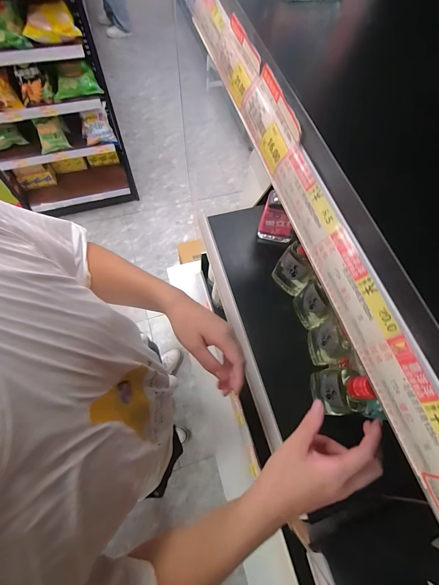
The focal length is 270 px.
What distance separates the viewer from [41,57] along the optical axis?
3.829 ft

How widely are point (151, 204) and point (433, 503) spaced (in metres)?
2.25

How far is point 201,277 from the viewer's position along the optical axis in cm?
86.2

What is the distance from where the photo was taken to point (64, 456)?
23.5 cm

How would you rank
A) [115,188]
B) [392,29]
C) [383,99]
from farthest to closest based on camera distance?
[115,188] > [383,99] > [392,29]

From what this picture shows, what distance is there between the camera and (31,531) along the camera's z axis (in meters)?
0.20

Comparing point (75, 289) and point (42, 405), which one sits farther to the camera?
point (75, 289)

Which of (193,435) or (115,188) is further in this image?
(115,188)

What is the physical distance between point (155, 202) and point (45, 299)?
2.04 metres

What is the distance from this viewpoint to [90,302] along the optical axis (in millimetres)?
334

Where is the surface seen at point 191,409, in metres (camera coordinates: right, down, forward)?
(-0.161, 0.652, 1.551)

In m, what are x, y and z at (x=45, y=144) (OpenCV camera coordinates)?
(-0.995, -0.850, 1.528)

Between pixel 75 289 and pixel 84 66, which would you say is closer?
pixel 75 289

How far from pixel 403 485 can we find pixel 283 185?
48.3 cm

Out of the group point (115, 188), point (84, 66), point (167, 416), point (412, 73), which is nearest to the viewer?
point (412, 73)

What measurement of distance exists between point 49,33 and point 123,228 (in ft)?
3.51

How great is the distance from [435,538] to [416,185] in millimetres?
512

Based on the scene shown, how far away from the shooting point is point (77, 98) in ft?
4.54

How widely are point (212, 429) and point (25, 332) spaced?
1.46 meters

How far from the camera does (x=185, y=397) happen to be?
5.120 ft

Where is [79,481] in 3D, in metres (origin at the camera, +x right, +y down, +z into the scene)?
(-0.122, 0.164, 0.241)

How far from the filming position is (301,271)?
45.5cm

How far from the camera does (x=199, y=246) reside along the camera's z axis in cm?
119.8
